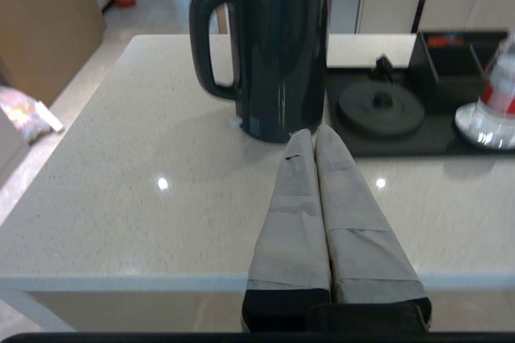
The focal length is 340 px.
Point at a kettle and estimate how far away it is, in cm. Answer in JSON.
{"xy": [282, 56], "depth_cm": 42.8}
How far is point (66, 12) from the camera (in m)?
2.201
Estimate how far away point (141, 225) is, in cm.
41.6
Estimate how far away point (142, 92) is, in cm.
61.5
